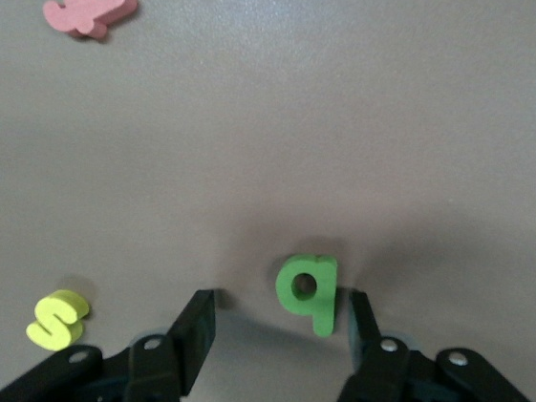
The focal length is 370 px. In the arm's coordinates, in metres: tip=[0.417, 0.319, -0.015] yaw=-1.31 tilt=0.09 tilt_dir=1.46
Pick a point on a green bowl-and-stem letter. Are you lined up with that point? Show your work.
Green bowl-and-stem letter: pixel (309, 291)
Where the gripper would land: (283, 310)
Gap right in the picture ≈ 0.011 m
Gap up in the picture ≈ 0.011 m
Picture right, in the arm's axes = (cos(yaw), sin(yaw)) = (cos(-1.31), sin(-1.31)) = (0.258, -0.966)
Picture up, in the arm's axes = (-sin(yaw), cos(yaw)) = (0.966, 0.258)
Move = gap right × picture right + gap up × picture up = 0.011 × (0.258, -0.966) + 0.011 × (0.966, 0.258) = (0.013, -0.008) m
Target = tip + move = (0.417, 0.319) + (0.013, -0.008) = (0.430, 0.311) m
Length of the move = √(0.013² + (-0.008)²) = 0.015 m
Lined up (within 0.02 m)? 0.015 < 0.02, so yes
